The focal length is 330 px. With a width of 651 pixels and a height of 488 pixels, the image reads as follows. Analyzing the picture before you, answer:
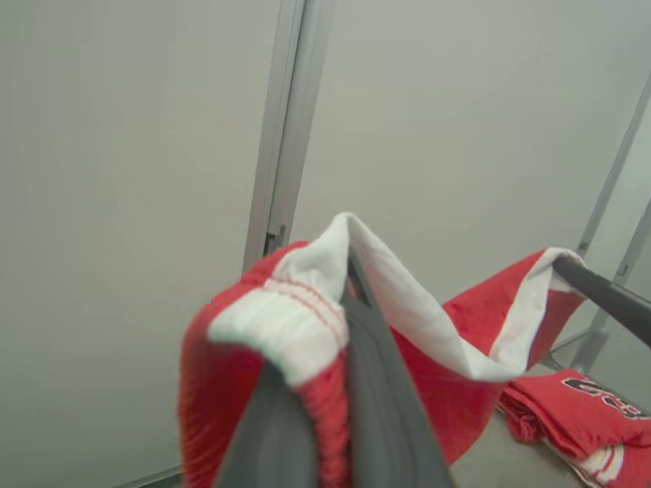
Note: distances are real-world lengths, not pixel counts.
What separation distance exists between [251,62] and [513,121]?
1.662ft

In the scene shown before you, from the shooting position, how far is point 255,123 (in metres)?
0.402

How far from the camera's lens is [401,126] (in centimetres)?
49.9

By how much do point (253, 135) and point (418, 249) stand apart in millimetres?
370

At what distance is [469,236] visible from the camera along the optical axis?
676 millimetres

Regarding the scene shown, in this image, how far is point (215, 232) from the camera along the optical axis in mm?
432

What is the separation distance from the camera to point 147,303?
0.426m

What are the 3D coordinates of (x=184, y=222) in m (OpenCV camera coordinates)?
(-0.171, -0.026, 0.410)

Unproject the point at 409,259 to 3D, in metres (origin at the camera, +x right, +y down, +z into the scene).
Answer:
(0.158, 0.030, 0.624)

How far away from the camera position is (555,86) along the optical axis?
660 mm

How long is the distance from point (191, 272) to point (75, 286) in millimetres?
123

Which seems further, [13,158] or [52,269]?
[52,269]

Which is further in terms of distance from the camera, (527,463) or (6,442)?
(6,442)

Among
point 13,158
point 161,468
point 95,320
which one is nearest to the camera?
point 13,158

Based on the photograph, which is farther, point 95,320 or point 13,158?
point 95,320

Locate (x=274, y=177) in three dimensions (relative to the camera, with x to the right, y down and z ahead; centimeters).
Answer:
(-6.8, -8.8, 44.0)

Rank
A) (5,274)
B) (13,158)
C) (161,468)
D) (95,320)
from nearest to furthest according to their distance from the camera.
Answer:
(13,158) → (5,274) → (95,320) → (161,468)

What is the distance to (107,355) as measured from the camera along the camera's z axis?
0.428m

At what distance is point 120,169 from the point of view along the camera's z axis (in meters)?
0.358

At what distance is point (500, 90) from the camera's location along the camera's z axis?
56.5 cm

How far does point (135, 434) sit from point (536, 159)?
88.8 centimetres

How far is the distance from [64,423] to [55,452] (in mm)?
49

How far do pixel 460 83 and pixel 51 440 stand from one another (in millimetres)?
775
